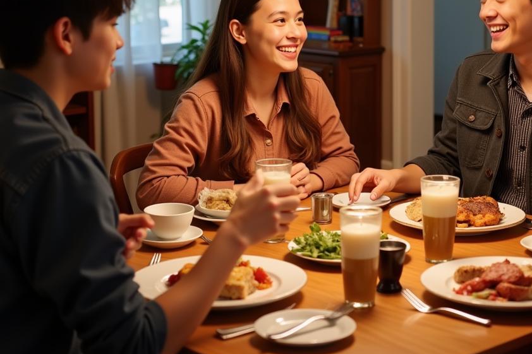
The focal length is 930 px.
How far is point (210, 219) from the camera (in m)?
2.131
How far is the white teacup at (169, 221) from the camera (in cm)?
197.5
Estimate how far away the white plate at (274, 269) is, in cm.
171.3
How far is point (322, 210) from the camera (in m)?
2.152
